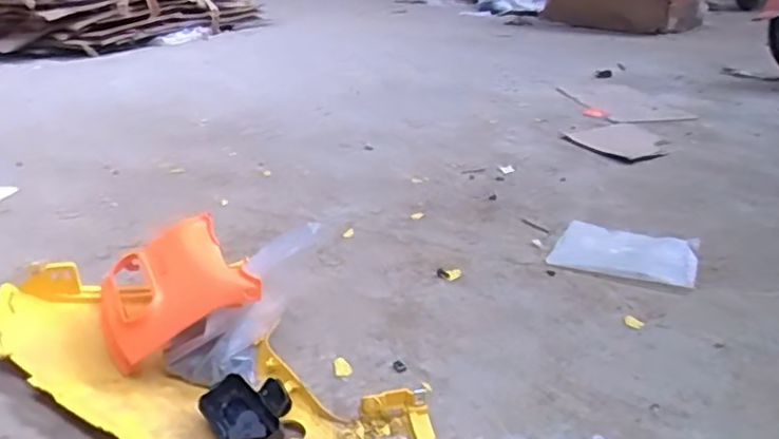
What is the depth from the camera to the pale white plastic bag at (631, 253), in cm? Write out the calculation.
Edges: (557, 241), (698, 266)
True size parallel to the image plane: about 22.6 cm
Size in the image = sqrt((698 - 557)^2 + (266 - 241)^2) = 143 px
Focal length: about 640 px
Distance = focal length * true size / size in the image = 640 * 22.6 / 143 = 101.1 cm
